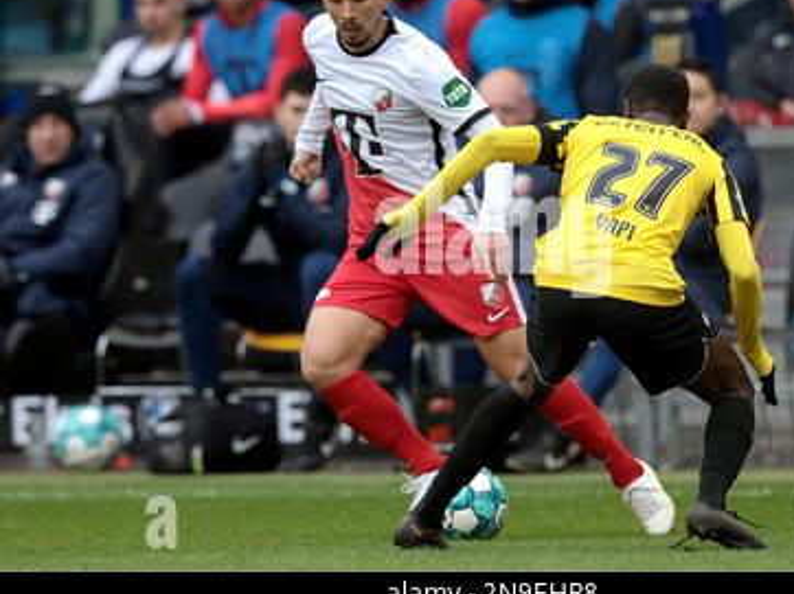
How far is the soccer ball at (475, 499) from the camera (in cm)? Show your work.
Edge pixels: (482, 468), (482, 540)
Actual span ≈ 26.2 cm
Span in pixels = 540 − 468 = 72 px
Focal length ≈ 2810 px
Distance = focal length × actual span ÷ span in pixels = 2810 × 26.2 ÷ 72 = 1022.5 cm
